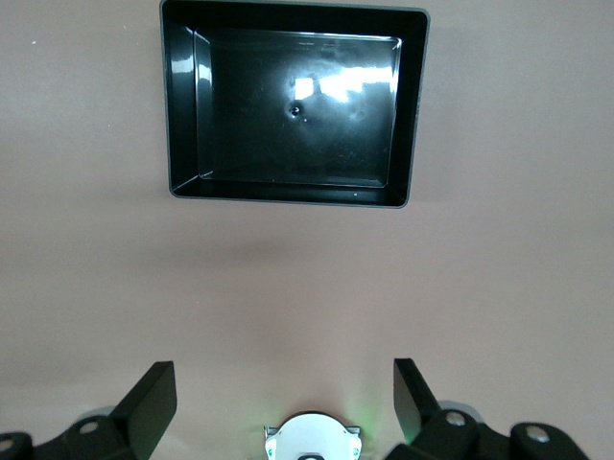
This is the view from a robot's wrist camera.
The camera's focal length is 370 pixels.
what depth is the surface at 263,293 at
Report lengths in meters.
approx. 0.650 meters

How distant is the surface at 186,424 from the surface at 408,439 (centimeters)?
approx. 73.6 centimeters

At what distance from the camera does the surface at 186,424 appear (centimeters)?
approx. 73.9 centimeters

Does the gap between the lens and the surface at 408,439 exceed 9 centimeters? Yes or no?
yes

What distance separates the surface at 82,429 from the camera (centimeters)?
approx. 10.2 centimeters

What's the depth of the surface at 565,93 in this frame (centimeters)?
approx. 54.1 centimeters

